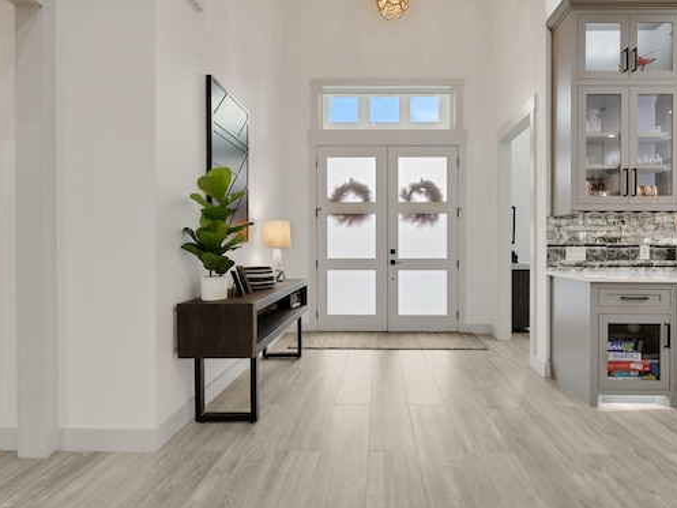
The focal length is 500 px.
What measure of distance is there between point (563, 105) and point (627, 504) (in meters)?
2.94

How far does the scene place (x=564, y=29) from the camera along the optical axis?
3756mm

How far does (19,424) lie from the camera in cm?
265

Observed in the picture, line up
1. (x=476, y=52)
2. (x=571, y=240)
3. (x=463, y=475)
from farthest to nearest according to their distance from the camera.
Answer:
(x=476, y=52)
(x=571, y=240)
(x=463, y=475)

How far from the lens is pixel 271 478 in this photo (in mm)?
2309

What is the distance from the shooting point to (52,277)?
8.78ft

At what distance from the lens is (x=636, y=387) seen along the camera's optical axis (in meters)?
3.29

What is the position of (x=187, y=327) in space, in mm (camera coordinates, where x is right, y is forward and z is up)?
(-866, 2945, -425)

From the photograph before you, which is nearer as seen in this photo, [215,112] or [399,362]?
[215,112]

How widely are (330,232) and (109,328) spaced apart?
393cm

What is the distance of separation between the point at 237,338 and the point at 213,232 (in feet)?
2.09

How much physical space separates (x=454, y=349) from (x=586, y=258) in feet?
5.69

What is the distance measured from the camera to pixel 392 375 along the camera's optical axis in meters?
4.18

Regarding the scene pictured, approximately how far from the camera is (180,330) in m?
2.95

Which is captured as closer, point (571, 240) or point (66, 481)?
point (66, 481)

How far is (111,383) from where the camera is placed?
2715mm

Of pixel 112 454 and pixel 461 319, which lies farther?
pixel 461 319

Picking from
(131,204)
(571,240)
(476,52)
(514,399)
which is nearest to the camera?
(131,204)

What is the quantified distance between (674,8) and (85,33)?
3.97 meters

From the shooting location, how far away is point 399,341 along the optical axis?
569 centimetres

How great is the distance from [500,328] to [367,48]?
3.87 metres

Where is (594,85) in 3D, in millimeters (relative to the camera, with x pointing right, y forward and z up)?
(1935, 3619, 1276)

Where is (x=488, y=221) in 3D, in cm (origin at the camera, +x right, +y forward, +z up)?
(190, 616, 41)
